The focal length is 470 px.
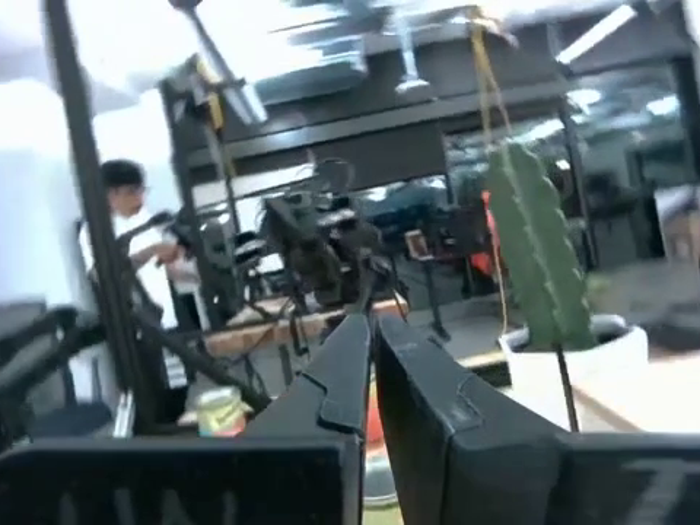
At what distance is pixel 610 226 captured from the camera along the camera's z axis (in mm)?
5120

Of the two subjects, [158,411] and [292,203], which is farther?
[158,411]

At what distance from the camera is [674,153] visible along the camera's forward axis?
5012 mm

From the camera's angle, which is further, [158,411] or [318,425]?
[158,411]

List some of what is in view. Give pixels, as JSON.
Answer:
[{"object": "person", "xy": [133, 232]}]

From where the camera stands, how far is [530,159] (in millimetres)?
483

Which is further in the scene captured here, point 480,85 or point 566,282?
point 480,85

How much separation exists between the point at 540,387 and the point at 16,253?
3913 millimetres

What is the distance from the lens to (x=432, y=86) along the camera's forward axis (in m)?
5.24

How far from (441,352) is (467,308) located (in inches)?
210.44

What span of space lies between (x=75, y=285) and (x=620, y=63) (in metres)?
5.59

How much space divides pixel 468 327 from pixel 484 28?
3.20 metres

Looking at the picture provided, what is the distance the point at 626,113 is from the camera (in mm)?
5042

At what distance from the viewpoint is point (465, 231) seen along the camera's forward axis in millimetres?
5113

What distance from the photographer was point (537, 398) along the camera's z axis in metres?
0.48

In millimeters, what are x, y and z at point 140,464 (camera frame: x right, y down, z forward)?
(-15, 15, 34)

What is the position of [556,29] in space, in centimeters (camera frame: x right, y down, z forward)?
(219.5, -247.8, 508.1)

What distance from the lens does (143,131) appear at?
3898 millimetres
